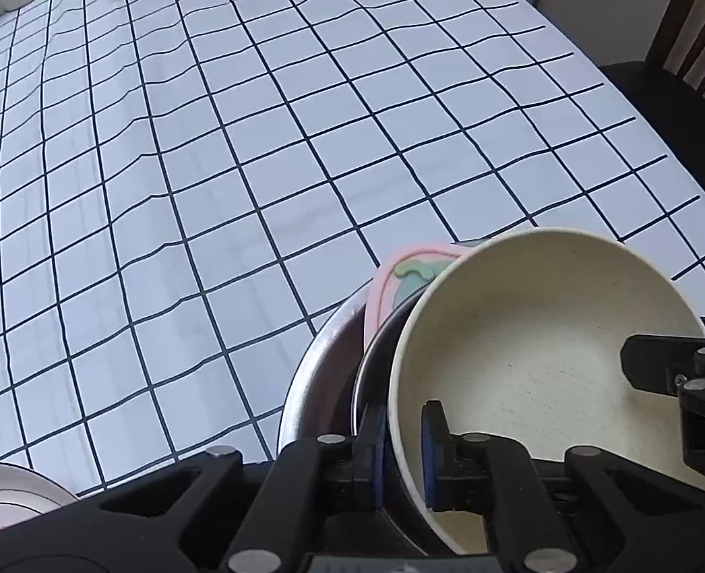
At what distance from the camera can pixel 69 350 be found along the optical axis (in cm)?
26.2

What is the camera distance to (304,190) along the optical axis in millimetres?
298

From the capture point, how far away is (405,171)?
0.30 meters

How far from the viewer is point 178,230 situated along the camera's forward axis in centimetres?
29.0

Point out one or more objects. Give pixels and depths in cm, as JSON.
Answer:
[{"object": "pink plate", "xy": [402, 265], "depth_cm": 19.9}, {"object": "cream bowl", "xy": [542, 369], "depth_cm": 17.6}, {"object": "checked tablecloth", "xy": [207, 146], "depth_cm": 31.7}]

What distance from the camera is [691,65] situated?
0.74m

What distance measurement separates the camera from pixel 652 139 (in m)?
0.31

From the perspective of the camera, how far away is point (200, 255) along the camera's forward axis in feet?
0.93

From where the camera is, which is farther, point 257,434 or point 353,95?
point 353,95

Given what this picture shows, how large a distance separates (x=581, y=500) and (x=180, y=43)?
41.8 centimetres

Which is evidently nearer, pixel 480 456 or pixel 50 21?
pixel 480 456

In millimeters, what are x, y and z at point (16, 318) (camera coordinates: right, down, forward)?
(-217, 19, 272)

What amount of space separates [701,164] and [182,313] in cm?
80.9

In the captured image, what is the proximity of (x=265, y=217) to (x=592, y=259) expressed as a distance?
189 mm

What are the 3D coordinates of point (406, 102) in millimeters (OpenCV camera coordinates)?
(35, -124, 325)

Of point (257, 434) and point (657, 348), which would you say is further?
point (257, 434)

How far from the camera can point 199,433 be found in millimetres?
240

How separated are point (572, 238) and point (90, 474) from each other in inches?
10.12
